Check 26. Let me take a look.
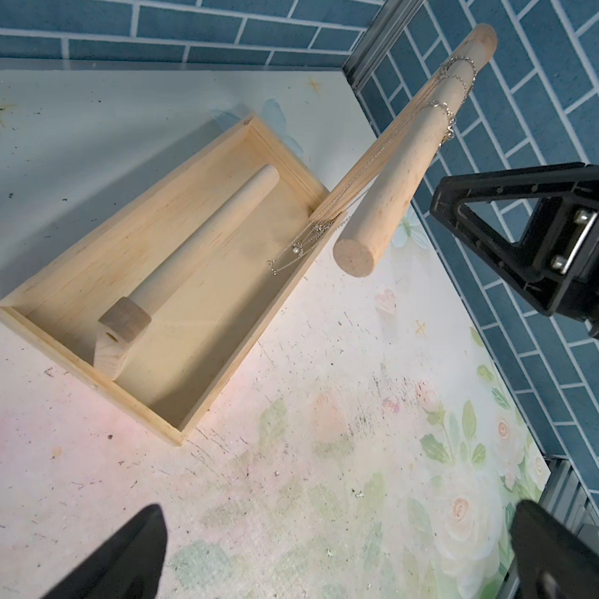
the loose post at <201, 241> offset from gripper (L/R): 79 millimetres left
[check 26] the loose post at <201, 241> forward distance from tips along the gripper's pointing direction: 134 millimetres
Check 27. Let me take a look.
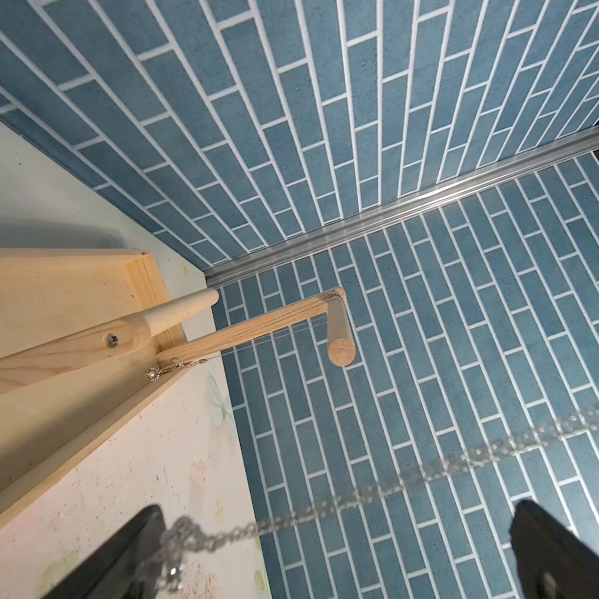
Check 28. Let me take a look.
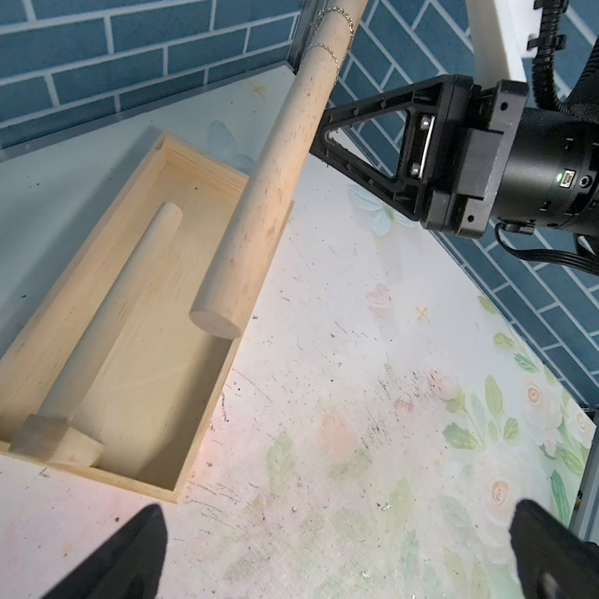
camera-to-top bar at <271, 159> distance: 143 millimetres
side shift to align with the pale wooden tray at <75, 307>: 228 millimetres left
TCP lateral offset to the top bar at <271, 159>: 27 millimetres left
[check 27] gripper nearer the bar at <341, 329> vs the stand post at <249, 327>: the bar
